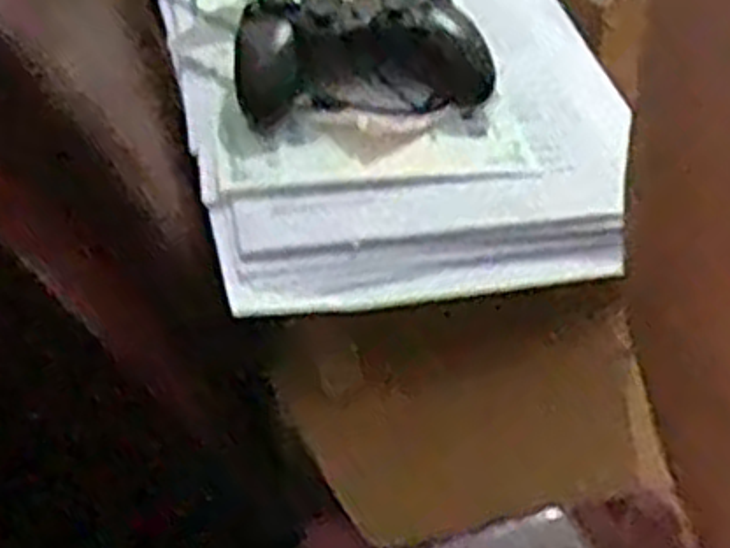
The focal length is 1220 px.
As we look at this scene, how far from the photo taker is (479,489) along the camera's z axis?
84.1cm

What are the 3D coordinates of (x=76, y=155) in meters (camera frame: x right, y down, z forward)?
(-0.137, -0.056, 0.582)

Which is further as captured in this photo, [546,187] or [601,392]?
[601,392]

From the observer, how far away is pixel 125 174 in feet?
2.00

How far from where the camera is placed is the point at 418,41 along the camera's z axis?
2.378ft

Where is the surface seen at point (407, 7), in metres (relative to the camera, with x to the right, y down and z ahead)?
(0.026, -0.160, 0.729)

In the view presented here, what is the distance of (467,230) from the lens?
648 mm

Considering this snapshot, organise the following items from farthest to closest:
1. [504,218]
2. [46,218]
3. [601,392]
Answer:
[601,392], [504,218], [46,218]

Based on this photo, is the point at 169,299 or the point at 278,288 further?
the point at 169,299

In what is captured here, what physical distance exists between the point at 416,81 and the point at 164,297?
194 mm

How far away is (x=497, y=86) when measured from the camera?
2.370 ft

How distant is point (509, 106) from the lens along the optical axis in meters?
0.72

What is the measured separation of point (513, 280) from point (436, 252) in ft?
0.14

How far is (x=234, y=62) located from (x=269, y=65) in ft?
0.09

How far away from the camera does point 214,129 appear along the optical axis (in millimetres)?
686

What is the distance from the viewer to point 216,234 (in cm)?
62.9

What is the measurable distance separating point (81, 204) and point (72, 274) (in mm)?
39

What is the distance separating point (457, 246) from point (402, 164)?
0.220ft

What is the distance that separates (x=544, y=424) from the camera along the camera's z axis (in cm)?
84.9

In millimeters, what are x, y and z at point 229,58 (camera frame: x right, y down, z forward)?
(-81, -129, 732)

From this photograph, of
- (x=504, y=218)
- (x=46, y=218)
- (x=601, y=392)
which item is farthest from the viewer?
(x=601, y=392)

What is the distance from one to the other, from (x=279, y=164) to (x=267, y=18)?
0.10 metres
